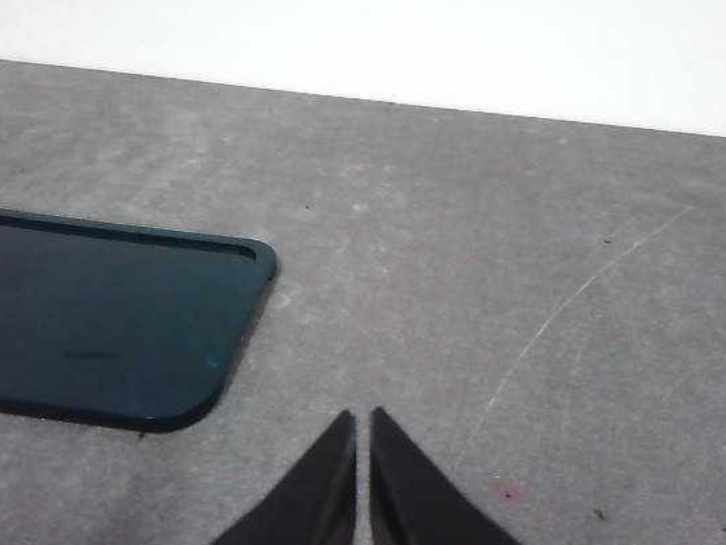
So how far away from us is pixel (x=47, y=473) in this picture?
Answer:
About 0.242 m.
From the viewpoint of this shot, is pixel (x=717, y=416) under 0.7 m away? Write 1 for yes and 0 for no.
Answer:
1
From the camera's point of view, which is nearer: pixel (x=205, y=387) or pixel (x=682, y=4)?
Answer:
Pixel (x=205, y=387).
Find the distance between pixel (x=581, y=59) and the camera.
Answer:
About 0.646 m.
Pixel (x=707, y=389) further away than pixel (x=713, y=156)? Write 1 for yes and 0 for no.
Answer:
0
